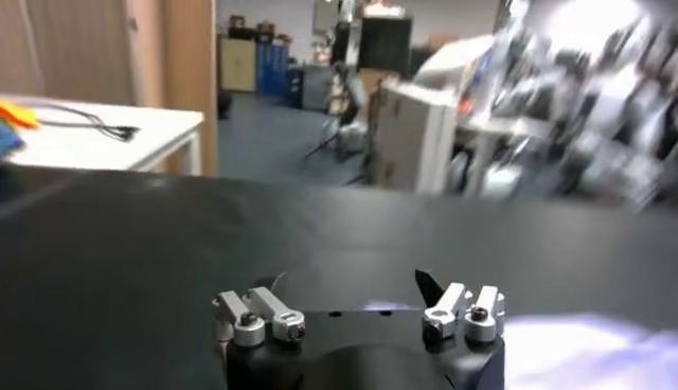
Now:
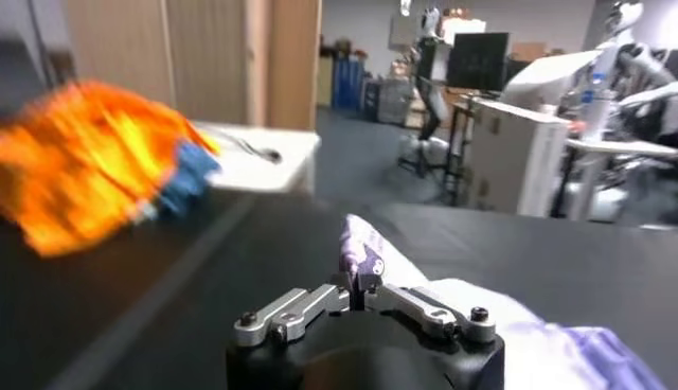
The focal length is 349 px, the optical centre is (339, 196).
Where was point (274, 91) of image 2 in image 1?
[172, 70]
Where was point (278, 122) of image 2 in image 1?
[178, 104]
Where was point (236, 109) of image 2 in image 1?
[123, 89]
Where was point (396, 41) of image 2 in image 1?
[320, 27]
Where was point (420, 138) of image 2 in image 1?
[339, 124]
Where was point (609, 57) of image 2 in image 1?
[503, 48]
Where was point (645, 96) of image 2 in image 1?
[535, 84]
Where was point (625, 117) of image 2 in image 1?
[517, 102]
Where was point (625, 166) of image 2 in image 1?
[516, 147]
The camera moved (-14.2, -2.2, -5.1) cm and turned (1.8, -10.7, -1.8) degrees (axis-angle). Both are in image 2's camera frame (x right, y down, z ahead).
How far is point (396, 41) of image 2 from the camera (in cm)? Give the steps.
Match in image 1: (320, 27)
Lens distortion: small
Corrected for the turn = (320, 27) rotated by (-1.8, 10.7, 1.8) degrees = (390, 39)
Shift in x = 390 - 396 = -6 px, too small to triangulate
Depth by eye ≈ 647.2 cm
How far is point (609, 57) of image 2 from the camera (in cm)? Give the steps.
Match in image 1: (503, 48)
Lens distortion: small
Corrected for the turn = (503, 48) rotated by (-1.8, 10.7, 1.8) degrees = (593, 51)
Shift in x = 593 - 609 = -16 px
Pixels from centre = 593 - 339 = 254 px
Depth = (focal length * move right - pixels from centre * move ahead) / shift = (349 * (-14.2) - 254 * (-5.1)) / (-16) = (-4955.8 - (-1295.4)) / (-16) = -3660.4 / (-16) = 228.8 cm
